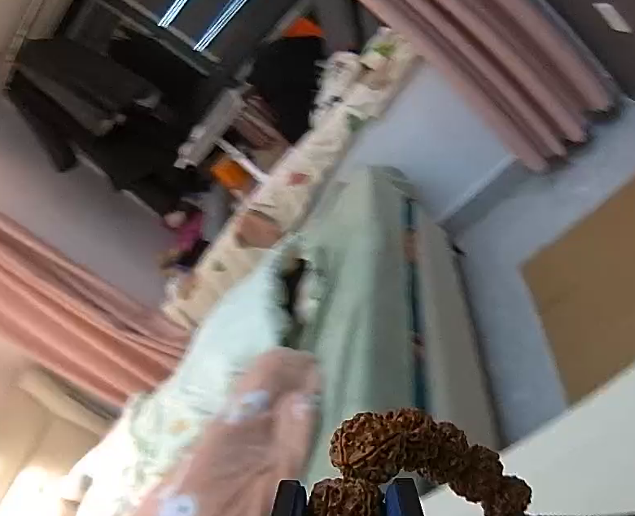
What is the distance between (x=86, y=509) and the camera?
4.219 ft

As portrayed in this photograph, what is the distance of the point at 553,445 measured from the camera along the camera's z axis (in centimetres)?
30.9

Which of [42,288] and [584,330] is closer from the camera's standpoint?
[584,330]

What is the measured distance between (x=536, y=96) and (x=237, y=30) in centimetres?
165.7

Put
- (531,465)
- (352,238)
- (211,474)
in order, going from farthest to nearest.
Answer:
1. (352,238)
2. (211,474)
3. (531,465)

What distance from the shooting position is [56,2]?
7.539 feet

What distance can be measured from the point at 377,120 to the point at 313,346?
1013 millimetres

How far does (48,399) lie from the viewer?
7.301 ft

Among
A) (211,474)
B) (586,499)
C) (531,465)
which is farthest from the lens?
(211,474)

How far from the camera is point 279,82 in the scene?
6.371 ft

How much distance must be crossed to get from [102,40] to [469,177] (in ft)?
7.747

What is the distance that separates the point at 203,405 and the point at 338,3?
1.481 metres

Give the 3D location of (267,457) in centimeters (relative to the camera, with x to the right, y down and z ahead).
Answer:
(-7.3, 27.8, 66.3)

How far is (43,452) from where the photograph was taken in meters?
2.045

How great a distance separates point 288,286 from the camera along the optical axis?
1.062 meters

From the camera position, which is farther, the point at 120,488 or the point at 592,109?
the point at 592,109

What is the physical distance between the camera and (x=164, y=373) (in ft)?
7.024

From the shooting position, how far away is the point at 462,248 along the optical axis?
1725 millimetres

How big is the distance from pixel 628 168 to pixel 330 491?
1.411m

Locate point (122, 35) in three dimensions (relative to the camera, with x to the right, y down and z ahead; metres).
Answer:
(-1.167, -1.409, 2.693)

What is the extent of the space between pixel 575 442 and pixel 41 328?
233.3 centimetres

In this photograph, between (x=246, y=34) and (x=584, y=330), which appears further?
(x=246, y=34)

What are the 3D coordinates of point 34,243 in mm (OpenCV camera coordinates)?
(-1236, -121, 1967)
